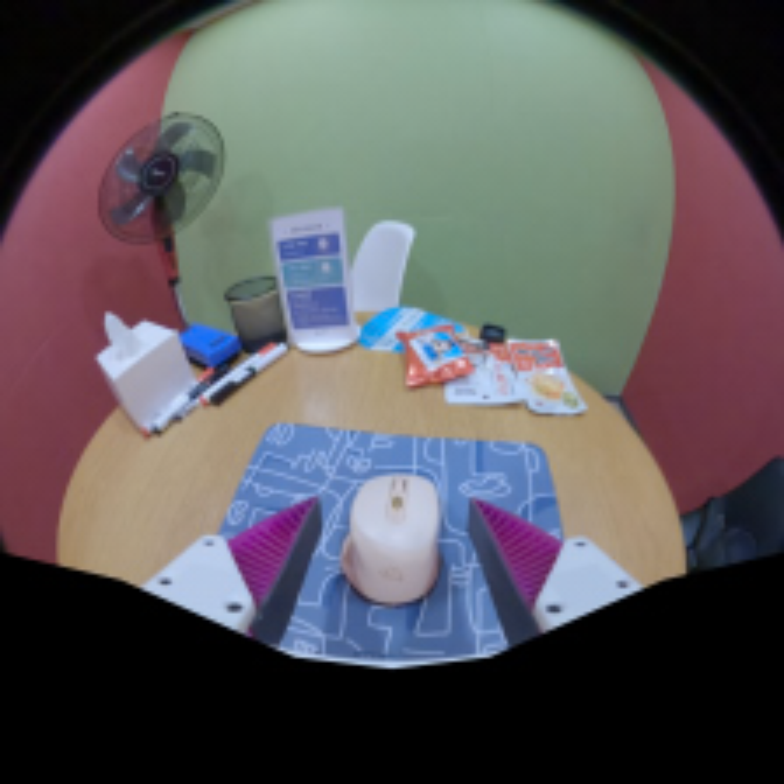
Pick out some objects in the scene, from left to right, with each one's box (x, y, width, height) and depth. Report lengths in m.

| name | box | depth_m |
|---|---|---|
| white tissue box | [98, 322, 98, 108] | 0.294 |
| marker pen | [150, 364, 81, 70] | 0.341 |
| blue box | [178, 326, 64, 42] | 0.397 |
| marker pen | [200, 343, 87, 63] | 0.423 |
| blue patterned mat | [220, 424, 344, 241] | 0.285 |
| dark cylindrical cup | [224, 276, 63, 78] | 0.410 |
| white sign stand | [270, 206, 90, 148] | 0.375 |
| beige computer mouse | [340, 476, 101, 130] | 0.178 |
| white plastic chair | [350, 220, 66, 92] | 0.824 |
| blue wipes packet | [357, 308, 109, 46] | 0.474 |
| orange snack packet | [396, 326, 76, 62] | 0.387 |

